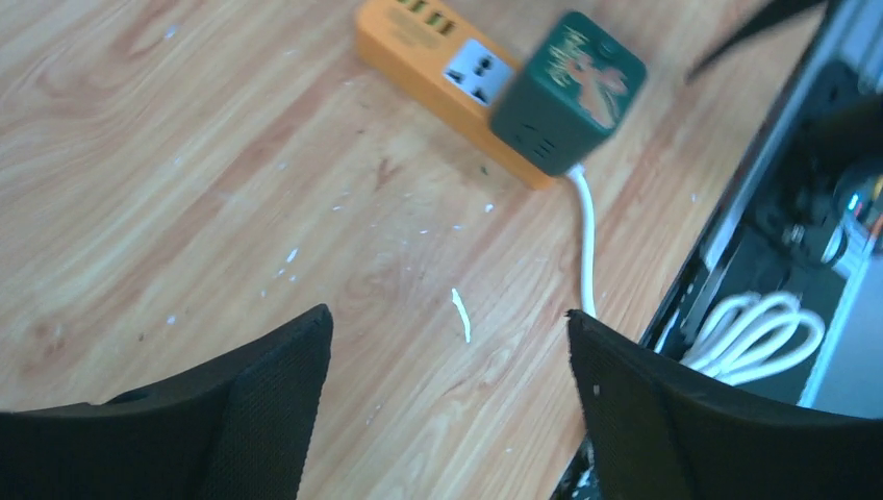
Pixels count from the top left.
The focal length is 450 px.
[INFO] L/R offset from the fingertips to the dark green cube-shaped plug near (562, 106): right by 5.3 cm
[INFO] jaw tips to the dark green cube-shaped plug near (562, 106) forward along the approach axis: 11.2 cm
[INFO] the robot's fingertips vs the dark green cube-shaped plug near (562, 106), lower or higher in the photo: lower
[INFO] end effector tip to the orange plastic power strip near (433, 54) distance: 18.4 cm
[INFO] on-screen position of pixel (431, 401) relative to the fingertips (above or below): below
